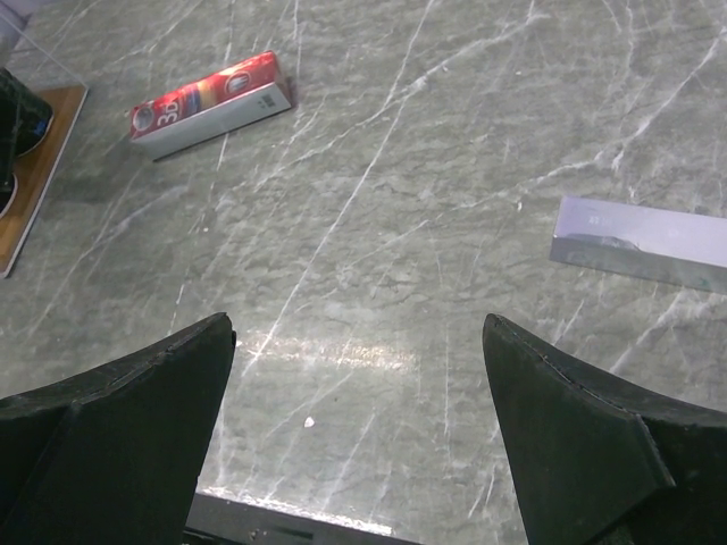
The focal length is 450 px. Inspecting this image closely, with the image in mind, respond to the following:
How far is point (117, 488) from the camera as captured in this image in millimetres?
83

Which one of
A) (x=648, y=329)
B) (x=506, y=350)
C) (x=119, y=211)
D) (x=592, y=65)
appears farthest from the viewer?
(x=119, y=211)

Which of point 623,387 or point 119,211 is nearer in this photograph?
point 623,387

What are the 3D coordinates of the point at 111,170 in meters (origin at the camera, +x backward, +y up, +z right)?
(-0.575, 0.129, -0.338)

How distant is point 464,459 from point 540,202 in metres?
0.225

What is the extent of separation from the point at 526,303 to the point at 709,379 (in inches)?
5.26

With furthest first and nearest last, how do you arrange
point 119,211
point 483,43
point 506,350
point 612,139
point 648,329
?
point 119,211 > point 483,43 > point 612,139 > point 648,329 > point 506,350

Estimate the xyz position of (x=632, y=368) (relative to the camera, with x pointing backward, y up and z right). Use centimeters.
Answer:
(-32.7, -7.3, 19.2)

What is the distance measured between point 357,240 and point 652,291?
25.2cm

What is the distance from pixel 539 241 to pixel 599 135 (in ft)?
0.385

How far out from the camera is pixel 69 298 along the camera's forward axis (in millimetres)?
515

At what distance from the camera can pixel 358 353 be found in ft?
1.284

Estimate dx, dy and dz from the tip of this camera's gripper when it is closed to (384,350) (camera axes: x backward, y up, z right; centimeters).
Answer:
(-23.6, -5.0, 1.6)

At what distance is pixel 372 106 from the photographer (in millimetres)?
489

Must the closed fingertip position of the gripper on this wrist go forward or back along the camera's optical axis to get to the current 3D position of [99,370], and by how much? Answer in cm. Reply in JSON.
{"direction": "back", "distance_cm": 5.4}

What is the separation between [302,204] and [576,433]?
413 mm

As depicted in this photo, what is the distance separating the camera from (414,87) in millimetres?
481

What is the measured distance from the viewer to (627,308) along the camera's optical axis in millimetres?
343

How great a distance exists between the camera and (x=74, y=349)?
485 millimetres

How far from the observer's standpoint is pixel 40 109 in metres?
0.612

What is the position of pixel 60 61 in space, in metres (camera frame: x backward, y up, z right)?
(-0.707, 0.334, -0.499)

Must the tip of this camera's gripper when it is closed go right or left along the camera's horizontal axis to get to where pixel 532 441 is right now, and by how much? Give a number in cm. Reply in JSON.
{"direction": "right", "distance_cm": 4.2}

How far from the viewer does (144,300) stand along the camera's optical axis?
0.481 metres

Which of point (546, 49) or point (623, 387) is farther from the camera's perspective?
point (546, 49)

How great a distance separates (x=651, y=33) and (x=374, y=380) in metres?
0.420

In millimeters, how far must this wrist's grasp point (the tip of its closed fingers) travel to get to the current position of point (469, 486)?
243

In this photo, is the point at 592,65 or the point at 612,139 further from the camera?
the point at 592,65
